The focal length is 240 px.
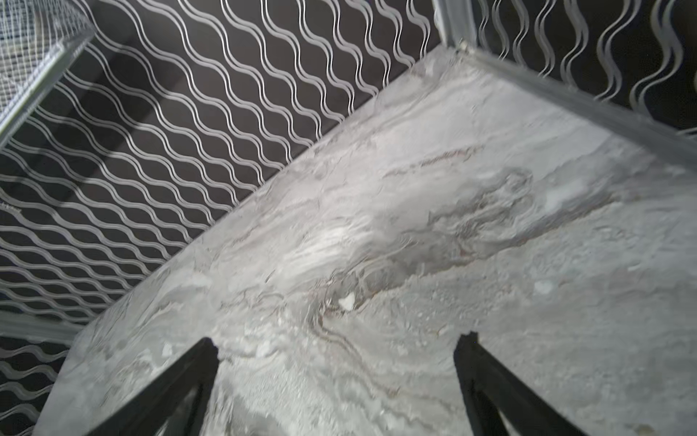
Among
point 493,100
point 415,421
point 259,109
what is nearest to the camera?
point 415,421

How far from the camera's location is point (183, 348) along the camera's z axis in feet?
1.30

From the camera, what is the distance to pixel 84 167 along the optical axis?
45.8cm

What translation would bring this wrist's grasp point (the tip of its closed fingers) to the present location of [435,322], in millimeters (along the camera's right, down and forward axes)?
(91, 43, 126)

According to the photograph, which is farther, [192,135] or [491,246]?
[192,135]

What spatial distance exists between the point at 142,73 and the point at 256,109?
0.575 ft

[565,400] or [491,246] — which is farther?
[491,246]

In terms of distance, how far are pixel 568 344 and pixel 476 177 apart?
0.16 metres

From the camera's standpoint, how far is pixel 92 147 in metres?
0.44

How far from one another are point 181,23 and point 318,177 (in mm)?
289

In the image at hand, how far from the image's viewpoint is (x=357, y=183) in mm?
364

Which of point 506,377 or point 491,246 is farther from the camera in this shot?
point 491,246

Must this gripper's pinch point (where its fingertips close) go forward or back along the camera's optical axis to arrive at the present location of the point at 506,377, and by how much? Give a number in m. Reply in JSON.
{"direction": "back", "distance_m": 0.024}

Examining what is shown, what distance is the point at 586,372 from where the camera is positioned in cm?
15.9

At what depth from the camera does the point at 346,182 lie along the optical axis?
1.241ft

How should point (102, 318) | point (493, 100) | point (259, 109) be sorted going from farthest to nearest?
point (102, 318), point (259, 109), point (493, 100)

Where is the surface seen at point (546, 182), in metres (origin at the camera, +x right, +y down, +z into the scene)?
(0.195, -0.026, 0.226)

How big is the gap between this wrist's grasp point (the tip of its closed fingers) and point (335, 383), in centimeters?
18.4

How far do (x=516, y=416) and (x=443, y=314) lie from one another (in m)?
0.17

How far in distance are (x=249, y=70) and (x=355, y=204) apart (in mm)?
287

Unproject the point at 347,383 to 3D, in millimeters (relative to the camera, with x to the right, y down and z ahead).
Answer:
(11, 155, 236)

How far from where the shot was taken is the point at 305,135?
1.676 feet

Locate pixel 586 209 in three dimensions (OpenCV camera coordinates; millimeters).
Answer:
(206, -2, 200)

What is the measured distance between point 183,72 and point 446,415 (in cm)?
53.3

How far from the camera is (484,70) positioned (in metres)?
0.34

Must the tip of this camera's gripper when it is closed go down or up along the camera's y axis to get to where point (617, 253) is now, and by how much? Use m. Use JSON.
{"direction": "up", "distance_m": 0.022}

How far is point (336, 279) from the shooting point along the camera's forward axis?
301 mm
